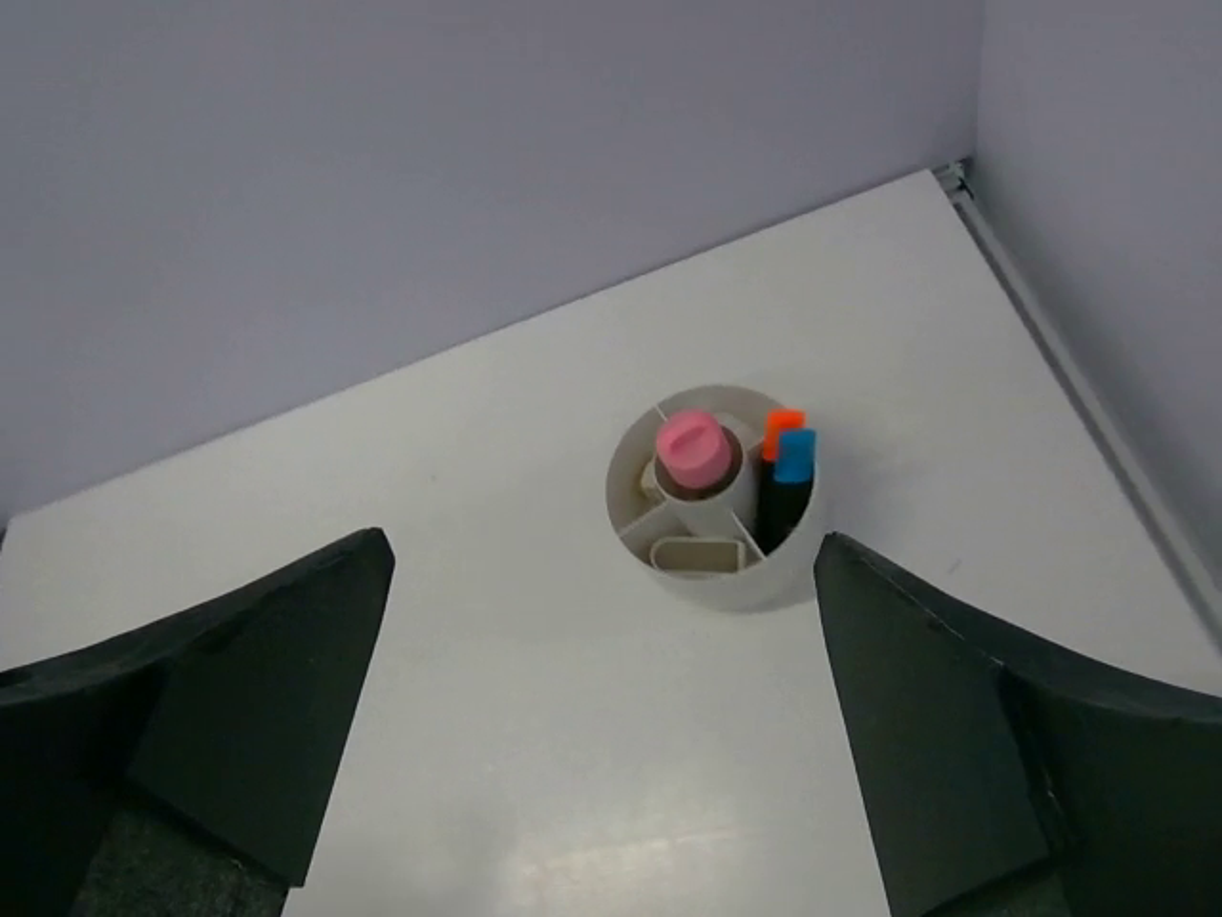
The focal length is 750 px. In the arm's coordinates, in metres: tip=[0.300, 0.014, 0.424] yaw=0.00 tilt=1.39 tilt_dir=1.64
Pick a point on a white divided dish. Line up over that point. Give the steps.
White divided dish: at (697, 549)
Where the gripper would land: (847, 767)
Offset right in the image: about -0.071 m
Offset up in the image: about 0.131 m
Image right, in the arm's axes = (cos(yaw), sin(yaw)) = (cos(0.00), sin(0.00)) = (1.000, 0.000)
Image up, in the arm's axes = (-sin(yaw), cos(yaw)) = (0.000, 1.000)
Move = offset right * image right + offset up * image up = -0.071 * (1.000, 0.000) + 0.131 * (0.000, 1.000) = (-0.071, 0.131) m
Goal = tip + move = (0.300, 0.014) + (-0.071, 0.131) = (0.229, 0.145) m
Length of the move = sqrt((-0.071)^2 + 0.131^2) = 0.149 m
Lined up before the move (within 0.02 m)? 0.149 >= 0.02, so no
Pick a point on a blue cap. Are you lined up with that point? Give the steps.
Blue cap: at (795, 447)
Where the gripper would land: (847, 767)
Offset right in the image: about 0.003 m
Offset up in the image: about 0.183 m
Image right, in the arm's axes = (cos(yaw), sin(yaw)) = (cos(0.00), sin(0.00)) = (1.000, 0.000)
Image up, in the arm's axes = (-sin(yaw), cos(yaw)) = (0.000, 1.000)
Move = offset right * image right + offset up * image up = 0.003 * (1.000, 0.000) + 0.183 * (0.000, 1.000) = (0.003, 0.183) m
Goal = tip + move = (0.300, 0.014) + (0.003, 0.183) = (0.303, 0.197) m
Length of the move = sqrt(0.003^2 + 0.183^2) = 0.183 m
Lined up (within 0.02 m)? 0.183 >= 0.02, so no
